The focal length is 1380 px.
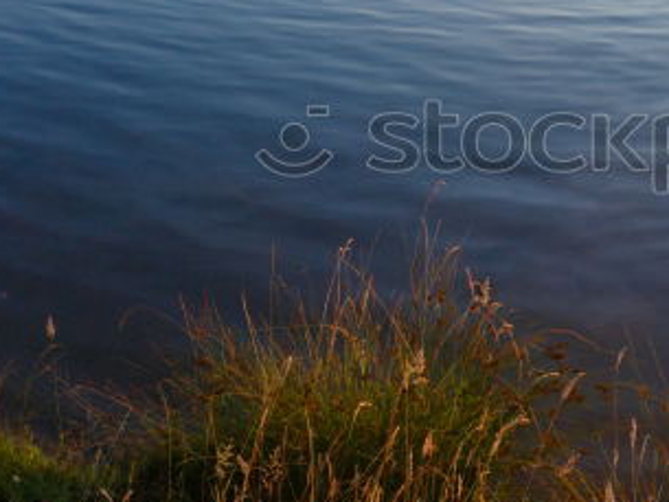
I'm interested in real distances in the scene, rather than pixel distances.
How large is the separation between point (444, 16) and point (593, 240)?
32.2ft

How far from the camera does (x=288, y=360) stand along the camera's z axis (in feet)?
19.3

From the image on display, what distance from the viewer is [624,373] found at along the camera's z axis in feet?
27.9

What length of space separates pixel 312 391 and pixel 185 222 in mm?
6011

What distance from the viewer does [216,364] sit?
21.6 ft

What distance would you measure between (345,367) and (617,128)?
847 centimetres

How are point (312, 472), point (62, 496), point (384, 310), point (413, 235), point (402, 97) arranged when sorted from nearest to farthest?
point (312, 472), point (62, 496), point (384, 310), point (413, 235), point (402, 97)

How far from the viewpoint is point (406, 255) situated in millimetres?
10701

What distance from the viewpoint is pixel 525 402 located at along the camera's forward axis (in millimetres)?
5932

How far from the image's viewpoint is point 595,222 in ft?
36.6

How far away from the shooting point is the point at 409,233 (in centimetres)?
1114

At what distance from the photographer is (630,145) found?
43.3 ft

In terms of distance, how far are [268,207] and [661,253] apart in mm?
3442

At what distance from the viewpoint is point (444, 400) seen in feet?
19.2

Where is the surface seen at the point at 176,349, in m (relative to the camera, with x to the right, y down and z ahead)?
(-0.98, 0.63, 9.40)

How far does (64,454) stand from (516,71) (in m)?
10.3

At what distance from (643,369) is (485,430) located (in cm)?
301

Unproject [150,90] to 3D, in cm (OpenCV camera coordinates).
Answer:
(-203, -183, 1630)

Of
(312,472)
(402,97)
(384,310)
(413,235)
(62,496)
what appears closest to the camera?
(312,472)

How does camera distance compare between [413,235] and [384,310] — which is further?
[413,235]

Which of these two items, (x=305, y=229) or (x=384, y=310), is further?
(x=305, y=229)

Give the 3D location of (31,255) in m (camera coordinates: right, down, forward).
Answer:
(-2.23, 0.01, 11.21)
